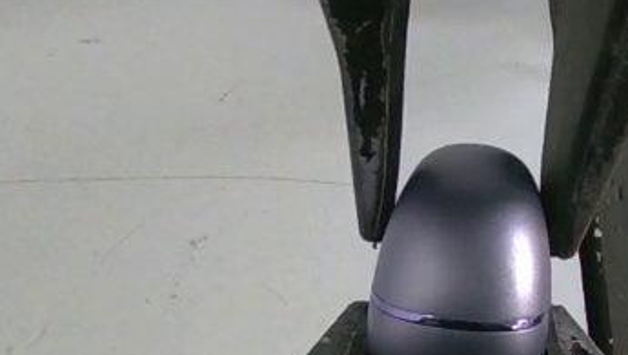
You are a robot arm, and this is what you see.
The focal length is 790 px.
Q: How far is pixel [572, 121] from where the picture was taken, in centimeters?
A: 11.6 centimeters
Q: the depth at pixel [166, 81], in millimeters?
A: 384 millimeters
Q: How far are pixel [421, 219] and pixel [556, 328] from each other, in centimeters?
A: 3.0 centimeters
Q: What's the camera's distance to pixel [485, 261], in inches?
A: 4.3 inches
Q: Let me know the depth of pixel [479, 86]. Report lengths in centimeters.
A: 40.6 centimeters
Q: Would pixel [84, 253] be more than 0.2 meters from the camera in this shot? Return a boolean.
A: true
